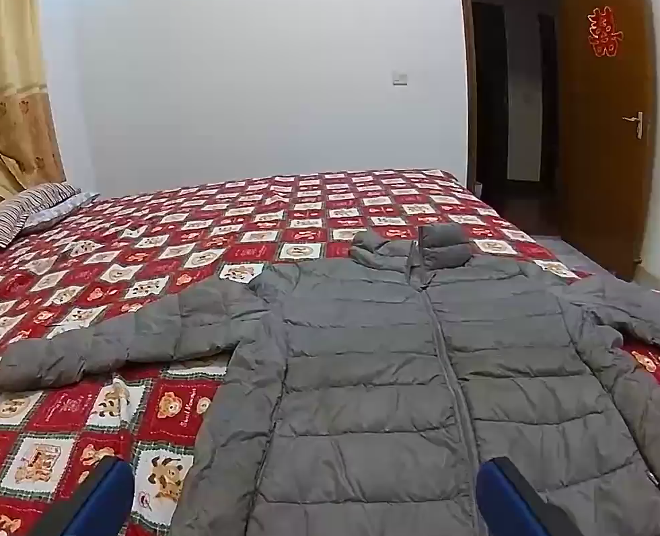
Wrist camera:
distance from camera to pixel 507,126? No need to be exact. 3730 millimetres.
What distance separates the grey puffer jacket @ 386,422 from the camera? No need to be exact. 330 millimetres.
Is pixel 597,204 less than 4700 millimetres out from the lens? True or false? True.
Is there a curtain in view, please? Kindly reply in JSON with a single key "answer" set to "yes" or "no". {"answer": "yes"}
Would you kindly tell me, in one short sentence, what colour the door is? The door is brown.
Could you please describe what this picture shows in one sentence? A quilted jacket is spread out on a bed with a patterned cover in a room with pale walls and an open door, with two gripper tips visible at the bottom edge.
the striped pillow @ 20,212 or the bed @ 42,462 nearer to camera The bed.
